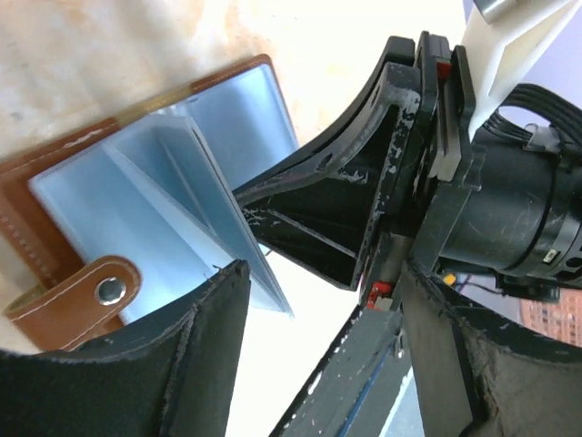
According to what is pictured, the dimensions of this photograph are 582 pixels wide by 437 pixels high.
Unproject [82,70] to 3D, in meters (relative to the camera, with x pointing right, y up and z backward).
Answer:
(-0.084, 0.060, -0.165)

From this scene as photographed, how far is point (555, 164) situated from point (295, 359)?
0.658ft

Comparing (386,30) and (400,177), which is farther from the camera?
(386,30)

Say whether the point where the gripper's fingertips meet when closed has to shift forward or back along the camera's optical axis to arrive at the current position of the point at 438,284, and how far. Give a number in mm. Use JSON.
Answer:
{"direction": "back", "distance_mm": 35}

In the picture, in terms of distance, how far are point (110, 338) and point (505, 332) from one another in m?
0.08

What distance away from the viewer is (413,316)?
125mm

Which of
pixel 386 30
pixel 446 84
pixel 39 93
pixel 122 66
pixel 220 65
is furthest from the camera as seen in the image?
pixel 386 30

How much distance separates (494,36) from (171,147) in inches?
5.07

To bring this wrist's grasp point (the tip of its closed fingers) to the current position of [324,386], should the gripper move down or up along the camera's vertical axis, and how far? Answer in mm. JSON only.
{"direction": "down", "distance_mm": 107}

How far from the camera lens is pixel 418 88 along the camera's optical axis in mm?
116

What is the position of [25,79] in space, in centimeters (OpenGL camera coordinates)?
(-9.7, 5.1, -15.1)

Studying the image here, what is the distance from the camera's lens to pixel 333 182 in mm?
161

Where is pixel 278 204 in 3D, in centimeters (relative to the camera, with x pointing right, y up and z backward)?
(-0.5, 0.6, -17.8)

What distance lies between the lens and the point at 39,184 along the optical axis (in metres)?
0.15

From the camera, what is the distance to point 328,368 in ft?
0.97

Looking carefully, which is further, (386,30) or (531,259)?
(386,30)

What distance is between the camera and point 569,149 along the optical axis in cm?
13.1

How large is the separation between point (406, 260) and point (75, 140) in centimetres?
13.8

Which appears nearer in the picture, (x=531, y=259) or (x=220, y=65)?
(x=531, y=259)

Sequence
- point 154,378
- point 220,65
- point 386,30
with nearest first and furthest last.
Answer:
point 154,378
point 220,65
point 386,30

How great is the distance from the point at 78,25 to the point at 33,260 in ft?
0.31

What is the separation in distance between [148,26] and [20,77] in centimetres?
6.0

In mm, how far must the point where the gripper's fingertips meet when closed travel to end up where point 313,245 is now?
39

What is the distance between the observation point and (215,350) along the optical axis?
106 mm

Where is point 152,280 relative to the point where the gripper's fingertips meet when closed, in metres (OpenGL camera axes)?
(-0.076, -0.009, -0.036)

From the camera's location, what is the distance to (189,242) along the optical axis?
191mm

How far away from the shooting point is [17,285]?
0.15 meters
